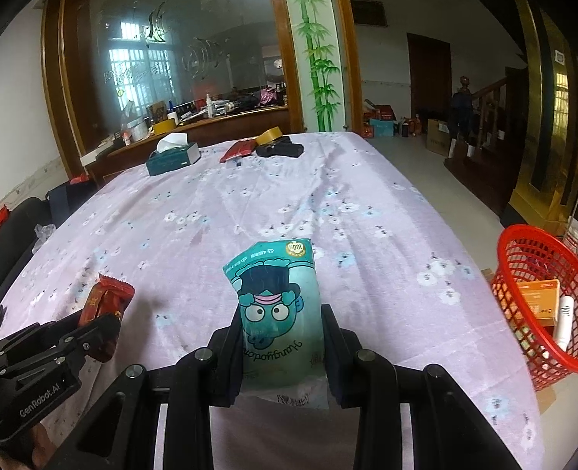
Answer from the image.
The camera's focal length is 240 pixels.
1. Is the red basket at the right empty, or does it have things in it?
has things in it
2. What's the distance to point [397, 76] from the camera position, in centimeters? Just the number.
329.3
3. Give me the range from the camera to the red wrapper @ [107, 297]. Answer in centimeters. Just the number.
13.9
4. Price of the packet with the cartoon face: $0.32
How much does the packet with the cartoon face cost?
$0.32
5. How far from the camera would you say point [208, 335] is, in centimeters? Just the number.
17.2
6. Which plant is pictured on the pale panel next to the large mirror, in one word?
bamboo
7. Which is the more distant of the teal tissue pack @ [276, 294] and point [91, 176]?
point [91, 176]
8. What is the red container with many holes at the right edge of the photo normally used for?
holding or carrying items
